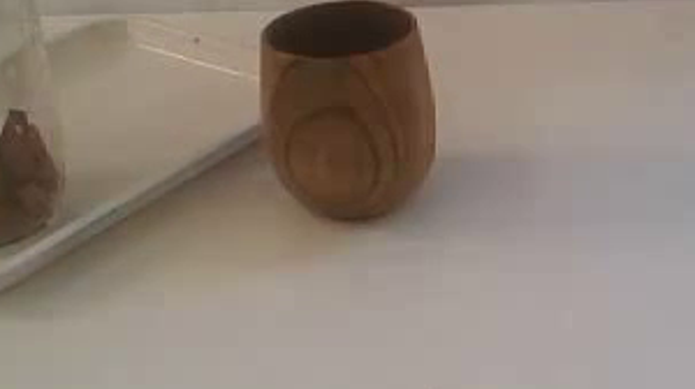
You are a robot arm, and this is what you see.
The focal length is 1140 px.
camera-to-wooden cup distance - 0.443 metres
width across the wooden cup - 0.071 metres
